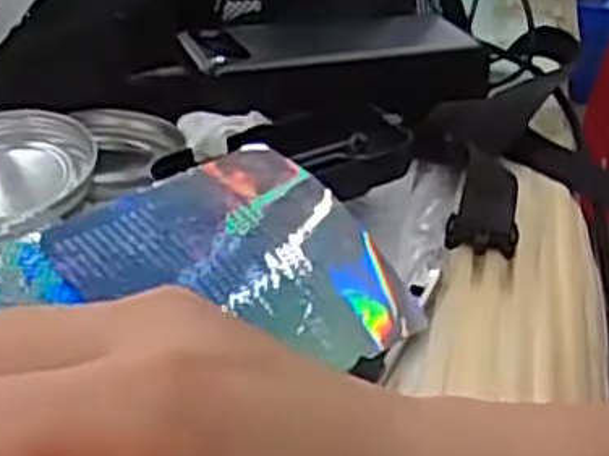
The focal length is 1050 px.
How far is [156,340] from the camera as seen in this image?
181 mm

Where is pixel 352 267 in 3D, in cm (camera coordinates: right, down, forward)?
(1.9, 1.5, 39.9)

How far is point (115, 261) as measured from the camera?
0.393m

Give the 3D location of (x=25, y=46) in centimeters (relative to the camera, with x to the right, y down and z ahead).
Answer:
(-14.4, -9.4, 55.4)

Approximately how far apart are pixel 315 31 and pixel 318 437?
40.0cm

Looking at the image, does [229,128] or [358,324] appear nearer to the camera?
[358,324]

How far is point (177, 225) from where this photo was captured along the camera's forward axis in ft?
1.343

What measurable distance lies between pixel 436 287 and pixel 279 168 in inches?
3.22

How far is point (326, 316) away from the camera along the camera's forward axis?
37.8 cm

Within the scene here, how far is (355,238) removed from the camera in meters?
0.417

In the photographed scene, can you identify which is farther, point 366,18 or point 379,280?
point 366,18

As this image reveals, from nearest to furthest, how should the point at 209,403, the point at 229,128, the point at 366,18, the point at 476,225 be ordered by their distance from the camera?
1. the point at 209,403
2. the point at 476,225
3. the point at 229,128
4. the point at 366,18

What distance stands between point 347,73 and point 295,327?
0.603ft

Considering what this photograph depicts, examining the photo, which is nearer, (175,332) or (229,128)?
(175,332)

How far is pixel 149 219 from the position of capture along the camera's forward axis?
0.411 meters

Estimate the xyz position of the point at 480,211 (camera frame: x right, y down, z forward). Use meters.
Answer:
(0.075, -0.007, 0.439)

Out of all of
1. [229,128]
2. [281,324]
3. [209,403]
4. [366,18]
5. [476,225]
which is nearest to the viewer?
[209,403]

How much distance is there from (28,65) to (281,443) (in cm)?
39.5

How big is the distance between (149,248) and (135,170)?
15.0 cm

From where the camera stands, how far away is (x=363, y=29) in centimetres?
56.9

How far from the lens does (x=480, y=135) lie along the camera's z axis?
0.503 m

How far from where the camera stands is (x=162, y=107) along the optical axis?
524mm
